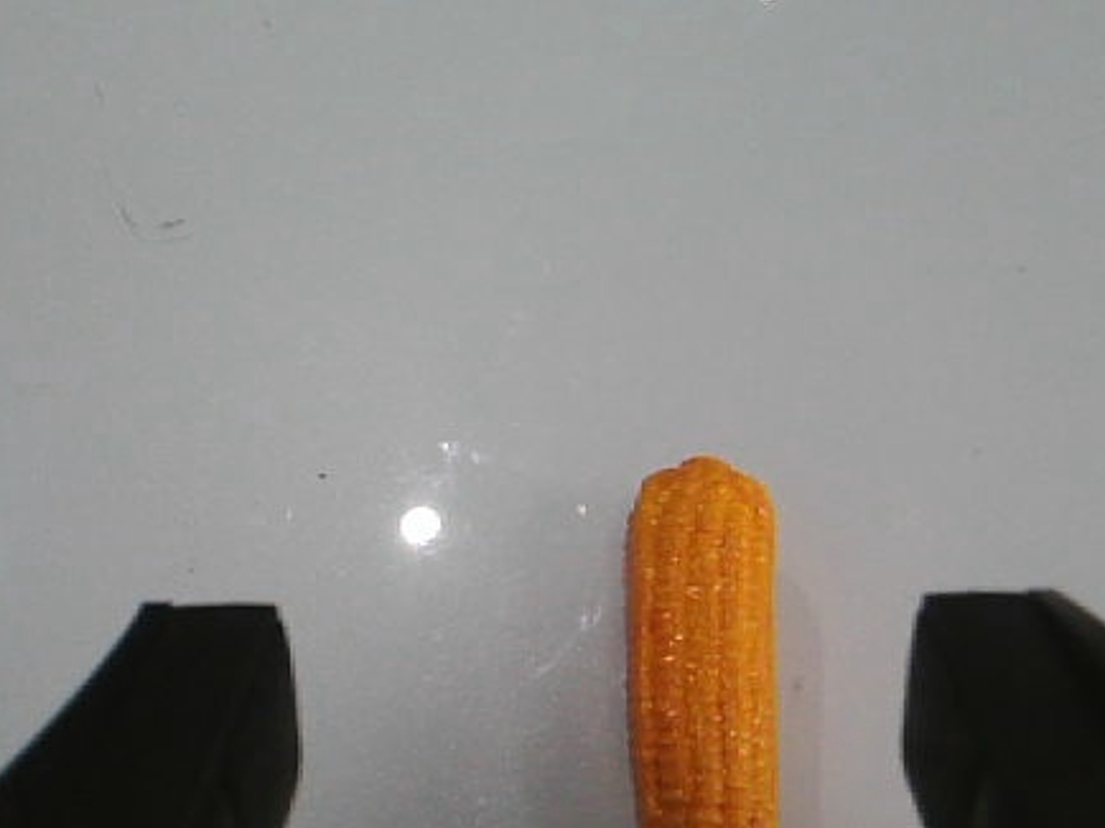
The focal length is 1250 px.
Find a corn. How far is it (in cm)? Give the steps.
Pixel: (701, 521)
Endpoints: (629, 703), (774, 700)
Apparent span = √((774 − 629)² + (703 − 700)²) = 145 px
Physical span ≈ 4.0 cm
Distance = focal length × physical span ÷ apparent span = 1250 × 4.0 ÷ 145 = 34.5 cm
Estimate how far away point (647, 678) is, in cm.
35.0
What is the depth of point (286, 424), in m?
0.470
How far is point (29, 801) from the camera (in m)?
0.085
